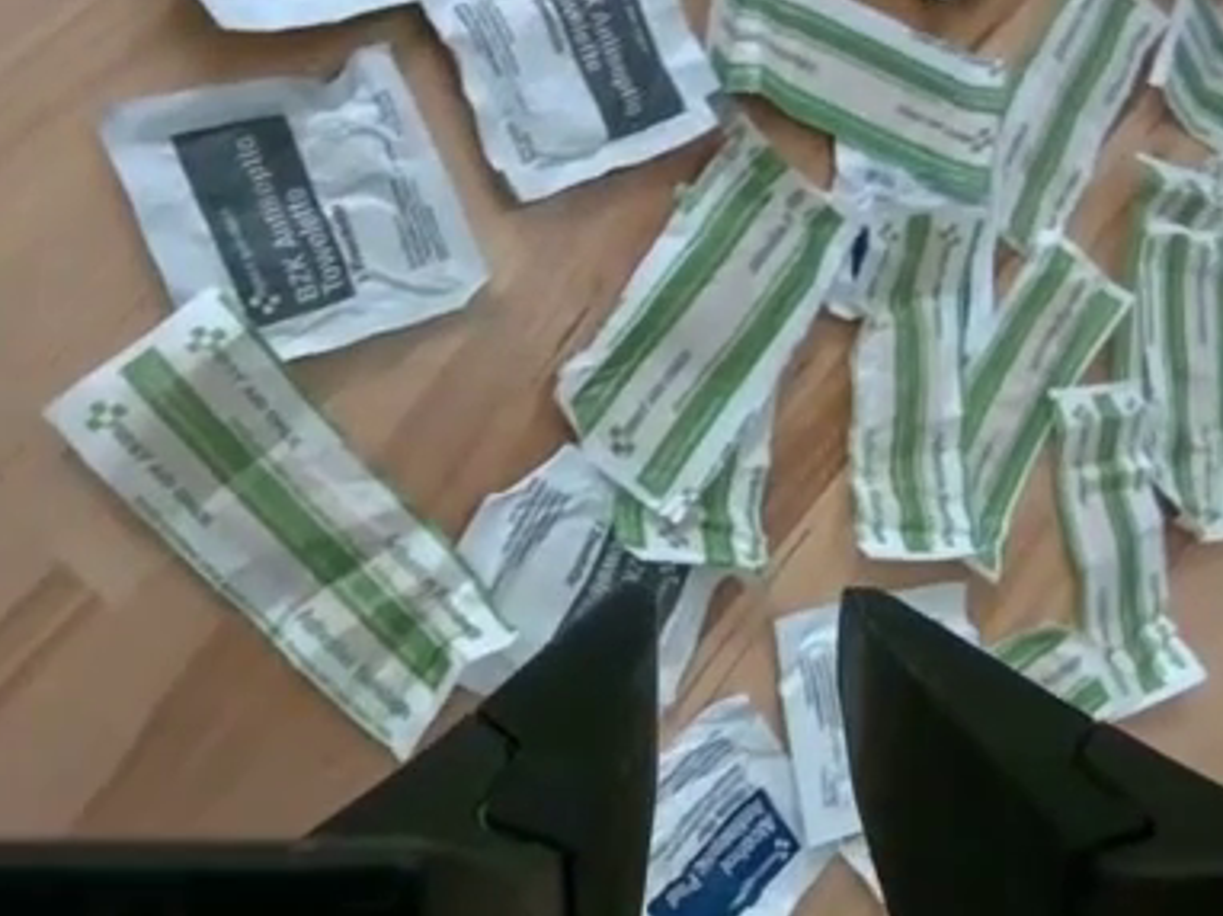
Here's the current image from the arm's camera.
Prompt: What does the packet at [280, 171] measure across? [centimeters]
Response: 5.4 cm

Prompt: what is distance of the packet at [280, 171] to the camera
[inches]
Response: 7.3 in

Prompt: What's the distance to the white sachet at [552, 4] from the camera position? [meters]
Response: 0.212 m

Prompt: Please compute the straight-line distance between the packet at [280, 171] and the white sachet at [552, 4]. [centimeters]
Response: 6.7 cm

